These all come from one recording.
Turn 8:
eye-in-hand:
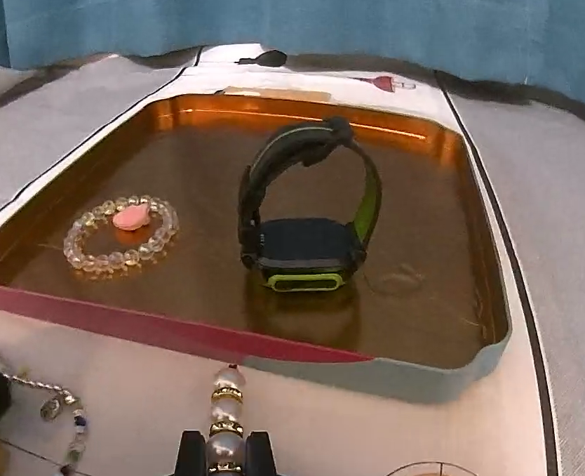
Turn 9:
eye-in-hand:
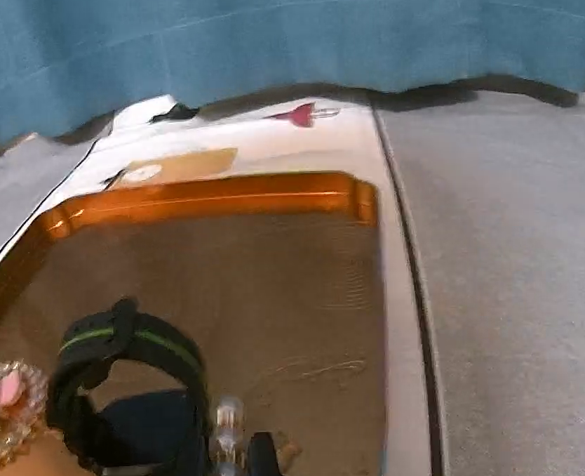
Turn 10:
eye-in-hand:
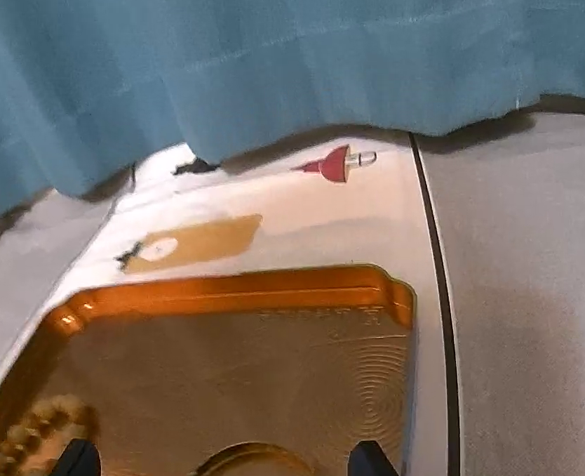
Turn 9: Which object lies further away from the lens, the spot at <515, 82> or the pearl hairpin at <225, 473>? The spot at <515, 82>, it's more distant.
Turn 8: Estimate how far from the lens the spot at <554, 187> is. Roughly 288 mm.
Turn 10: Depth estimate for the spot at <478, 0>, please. About 262 mm from the camera.
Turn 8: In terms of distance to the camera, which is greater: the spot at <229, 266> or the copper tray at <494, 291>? Probably the spot at <229, 266>.
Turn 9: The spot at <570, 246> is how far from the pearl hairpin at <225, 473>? It comes to 226 mm.
